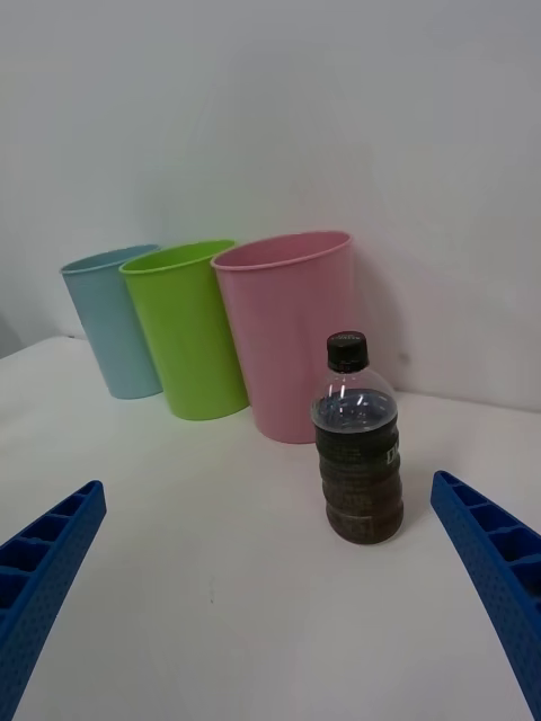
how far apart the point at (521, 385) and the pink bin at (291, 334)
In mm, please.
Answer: approx 276 millimetres
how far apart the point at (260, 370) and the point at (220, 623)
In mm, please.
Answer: approx 259 millimetres
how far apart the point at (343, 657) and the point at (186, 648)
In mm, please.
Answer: approx 115 millimetres
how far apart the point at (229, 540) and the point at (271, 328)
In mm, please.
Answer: approx 216 millimetres
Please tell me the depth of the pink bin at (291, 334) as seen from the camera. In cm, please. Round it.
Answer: I'd estimate 47 centimetres.
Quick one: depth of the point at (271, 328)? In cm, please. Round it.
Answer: Around 47 centimetres.
